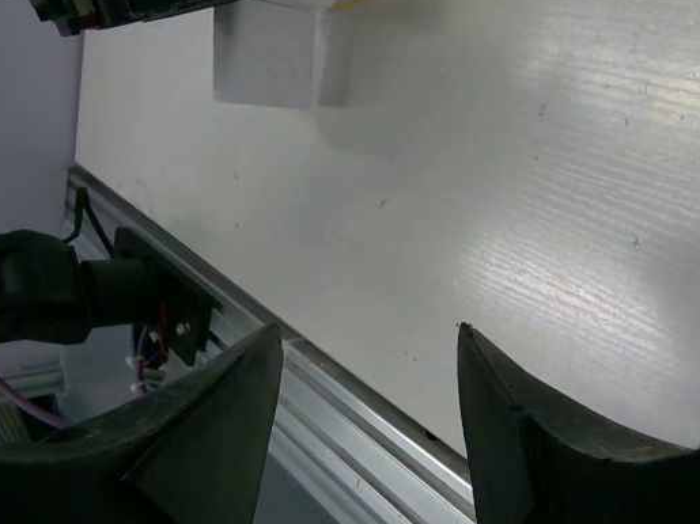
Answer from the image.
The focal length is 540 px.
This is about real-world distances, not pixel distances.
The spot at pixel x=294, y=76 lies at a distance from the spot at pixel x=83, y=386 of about 60 cm.
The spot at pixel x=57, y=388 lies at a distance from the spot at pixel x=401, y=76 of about 71 cm.
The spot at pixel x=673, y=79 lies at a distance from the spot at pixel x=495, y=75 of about 8 cm.
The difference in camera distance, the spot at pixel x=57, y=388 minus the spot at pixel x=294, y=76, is 47 cm.
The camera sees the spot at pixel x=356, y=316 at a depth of 34 cm.
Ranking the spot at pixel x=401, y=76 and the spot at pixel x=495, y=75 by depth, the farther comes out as the spot at pixel x=401, y=76.
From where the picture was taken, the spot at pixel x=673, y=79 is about 20 cm away.
